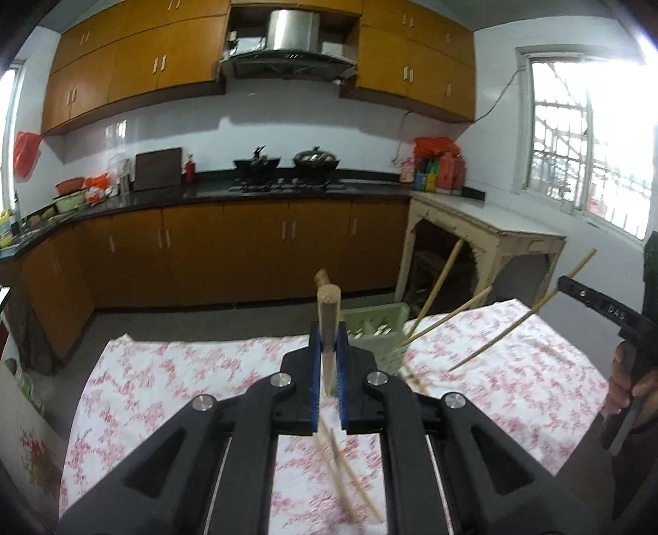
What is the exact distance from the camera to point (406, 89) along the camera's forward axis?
1434 mm

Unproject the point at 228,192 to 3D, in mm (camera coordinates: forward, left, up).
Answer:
(1360, 590, 447)

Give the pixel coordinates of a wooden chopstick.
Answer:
(327,312)

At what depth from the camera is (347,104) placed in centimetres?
173.4

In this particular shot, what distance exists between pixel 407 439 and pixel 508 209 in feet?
6.827

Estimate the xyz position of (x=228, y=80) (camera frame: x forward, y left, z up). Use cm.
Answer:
(140.7, 75.9, 142.3)

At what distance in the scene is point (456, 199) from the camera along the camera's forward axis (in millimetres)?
1515

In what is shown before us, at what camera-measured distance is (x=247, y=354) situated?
47.1cm

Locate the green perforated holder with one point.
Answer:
(376, 329)

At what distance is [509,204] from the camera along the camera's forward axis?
152.8cm

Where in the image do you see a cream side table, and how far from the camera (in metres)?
(493,235), 0.917 metres

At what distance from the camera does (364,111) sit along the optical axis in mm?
1794

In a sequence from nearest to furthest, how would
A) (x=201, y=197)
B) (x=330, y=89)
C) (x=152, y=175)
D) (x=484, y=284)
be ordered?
(x=484, y=284) → (x=201, y=197) → (x=152, y=175) → (x=330, y=89)

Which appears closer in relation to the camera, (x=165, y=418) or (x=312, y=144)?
(x=165, y=418)

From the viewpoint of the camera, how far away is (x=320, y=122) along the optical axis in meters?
1.755

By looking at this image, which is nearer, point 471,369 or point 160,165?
point 471,369

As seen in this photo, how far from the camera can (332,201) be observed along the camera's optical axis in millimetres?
1483

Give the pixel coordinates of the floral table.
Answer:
(164, 370)

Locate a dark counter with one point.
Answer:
(247,197)

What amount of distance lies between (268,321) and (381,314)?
126.0cm

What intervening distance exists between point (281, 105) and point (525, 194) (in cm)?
194.4

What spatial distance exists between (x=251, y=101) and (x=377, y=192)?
118.2cm
